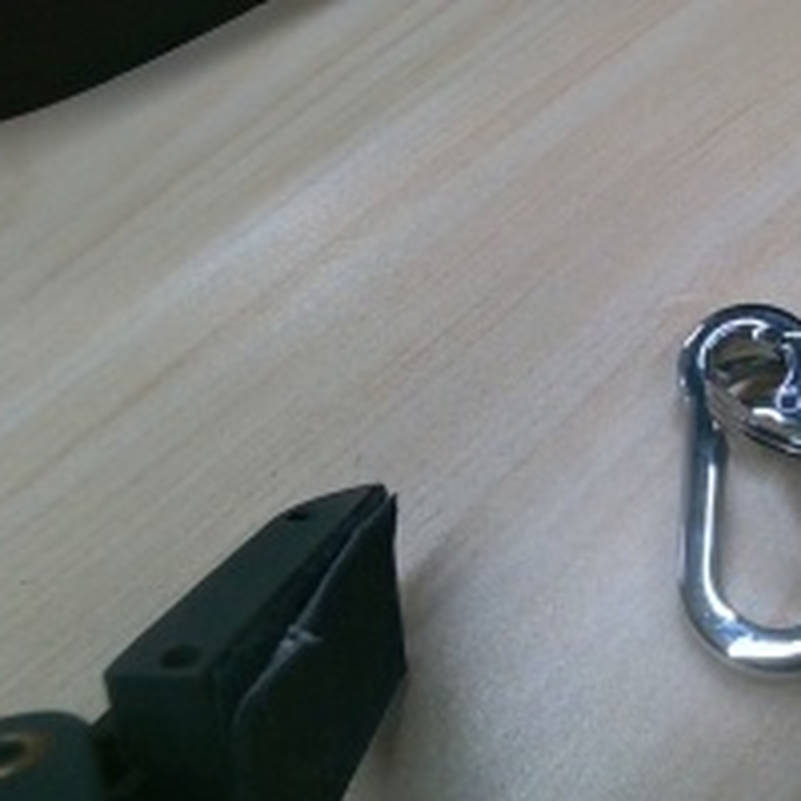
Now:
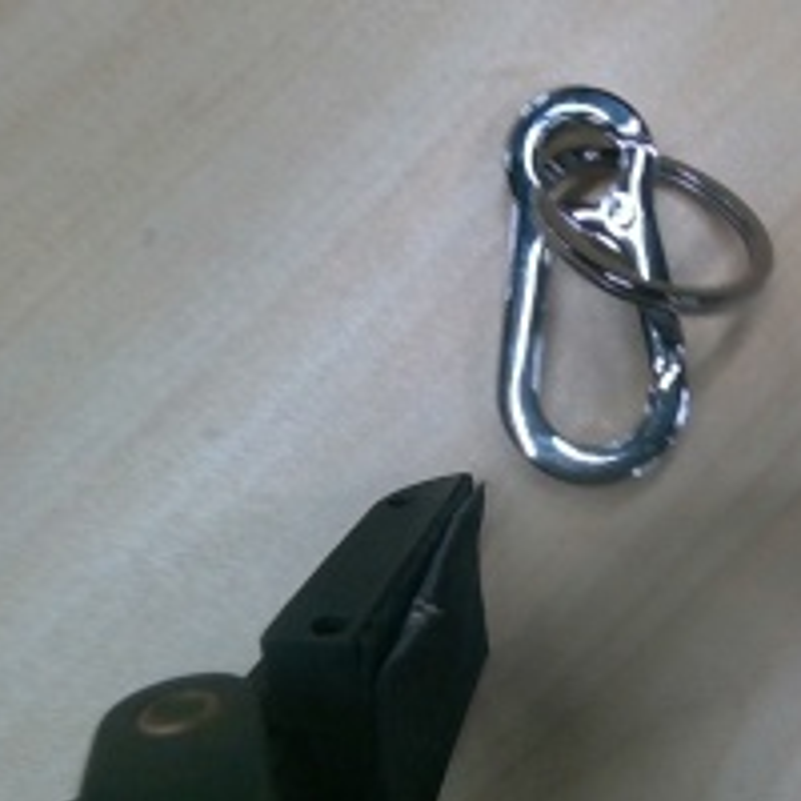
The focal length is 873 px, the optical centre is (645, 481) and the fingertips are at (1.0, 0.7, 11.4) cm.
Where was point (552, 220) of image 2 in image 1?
[727, 406]
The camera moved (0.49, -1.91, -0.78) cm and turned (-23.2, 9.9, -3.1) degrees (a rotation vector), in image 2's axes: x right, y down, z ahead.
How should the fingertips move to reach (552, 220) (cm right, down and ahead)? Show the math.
In image 1: (727, 406)
Lens distortion: small
With the camera's turn undone = (727, 406) rotated by (23.2, -9.9, 3.1) degrees = (589, 16)
Shift in y = 16 - 220 = -204 px
Pixels from centre = 16 - 481 = -465 px
Depth = (focal length * move down - pixels from centre * move ahead) / shift = (873 * (-1.91) - (-465) * (-0.78)) / (-204) = (-1667.43 - 362.7) / (-204) = -2030.13 / (-204) = 10.0 cm
Right of the camera = (x - centre x) * depth / focal length = (552 - 645) * 10.0 / 873 = -1.1 cm
Down from the camera = (y - centre y) * depth / focal length = (220 - 481) * 10.0 / 873 = -3.0 cm
Offset = (right, down, depth) - fingertips = (-1.1, -3.0, 10.0) - (1.0, 0.7, 11.4) = (-2.1, -3.7, -1.4) cm
Between the fingers? no
